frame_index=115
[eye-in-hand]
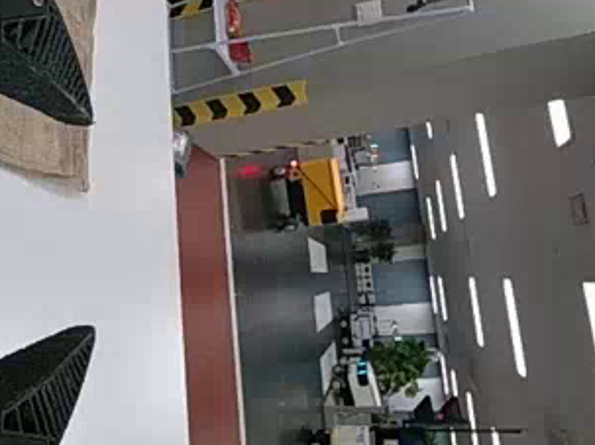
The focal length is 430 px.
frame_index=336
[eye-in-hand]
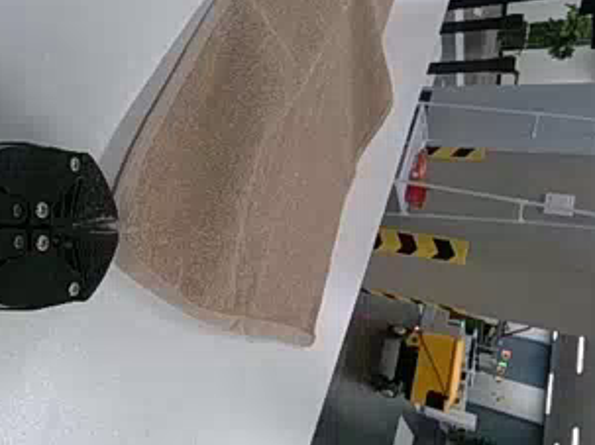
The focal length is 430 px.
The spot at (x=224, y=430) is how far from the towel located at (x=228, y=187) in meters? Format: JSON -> {"estimate_m": 0.20}
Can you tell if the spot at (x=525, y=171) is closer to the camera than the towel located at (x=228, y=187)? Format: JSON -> {"estimate": false}
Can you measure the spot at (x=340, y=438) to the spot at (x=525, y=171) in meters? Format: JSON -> {"estimate_m": 2.65}
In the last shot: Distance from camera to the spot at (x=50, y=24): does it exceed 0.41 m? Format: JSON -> {"estimate": false}
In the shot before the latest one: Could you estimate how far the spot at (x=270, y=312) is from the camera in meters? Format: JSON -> {"estimate_m": 4.16}
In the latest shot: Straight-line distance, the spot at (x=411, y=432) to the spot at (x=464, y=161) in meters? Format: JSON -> {"estimate_m": 5.96}
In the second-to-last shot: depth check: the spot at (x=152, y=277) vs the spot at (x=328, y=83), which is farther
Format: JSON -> {"estimate": "spot at (x=328, y=83)"}
